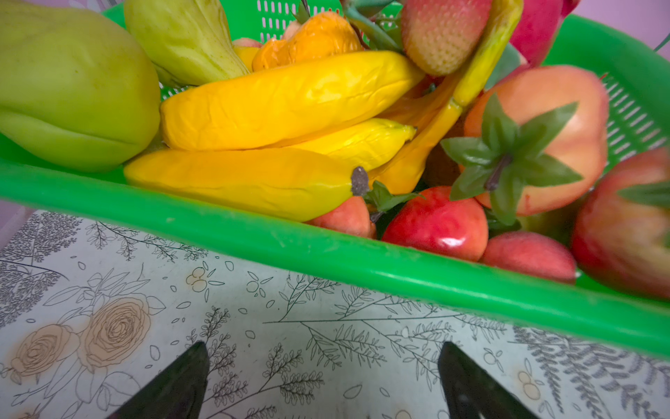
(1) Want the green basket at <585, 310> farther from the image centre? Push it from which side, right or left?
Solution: left
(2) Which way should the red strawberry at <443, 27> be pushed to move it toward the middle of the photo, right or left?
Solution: left
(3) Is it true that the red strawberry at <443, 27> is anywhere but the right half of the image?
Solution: no
